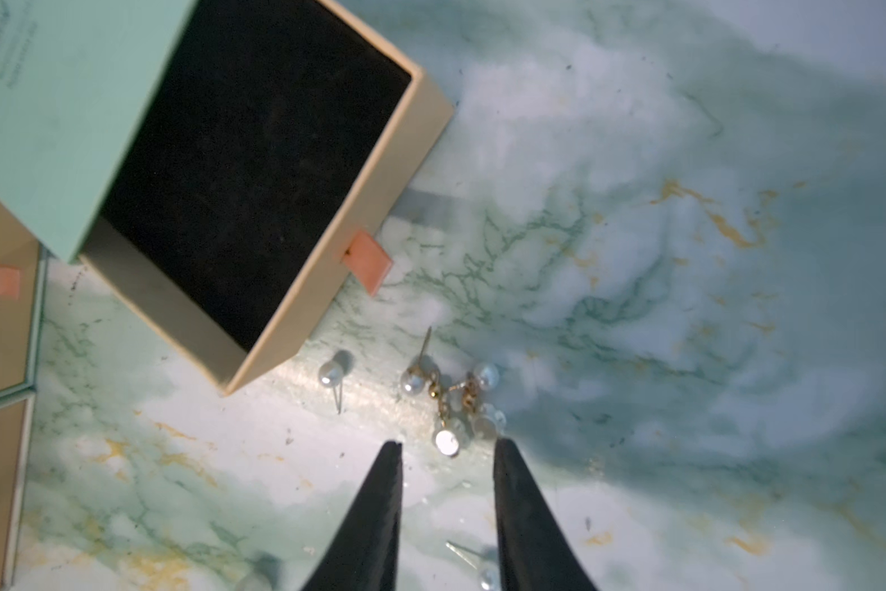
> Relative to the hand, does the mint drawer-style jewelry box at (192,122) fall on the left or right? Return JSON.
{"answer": "left"}
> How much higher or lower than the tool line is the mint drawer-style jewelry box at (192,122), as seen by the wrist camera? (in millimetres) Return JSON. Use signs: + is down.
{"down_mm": -72}
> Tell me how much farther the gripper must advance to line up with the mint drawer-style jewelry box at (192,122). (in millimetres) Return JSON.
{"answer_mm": 37}
